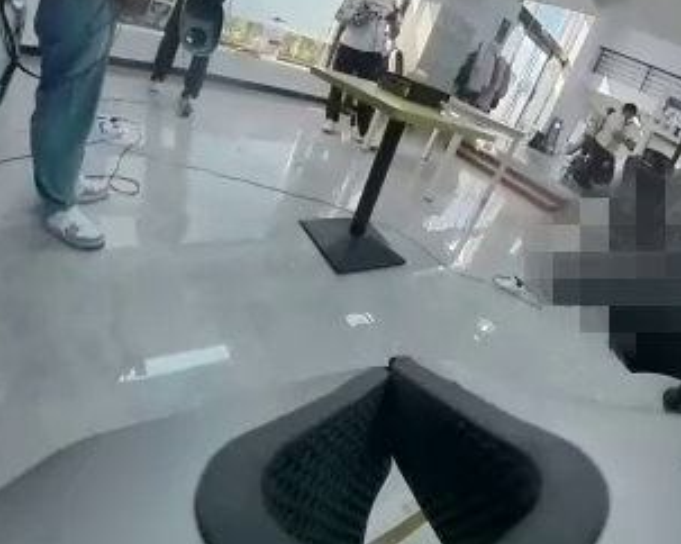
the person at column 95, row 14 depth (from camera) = 625 mm
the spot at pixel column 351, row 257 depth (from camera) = 1460 mm
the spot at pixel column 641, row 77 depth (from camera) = 3863 mm
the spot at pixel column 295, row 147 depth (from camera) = 2373 mm
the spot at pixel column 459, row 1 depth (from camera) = 3631 mm
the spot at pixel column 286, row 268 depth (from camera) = 1304 mm
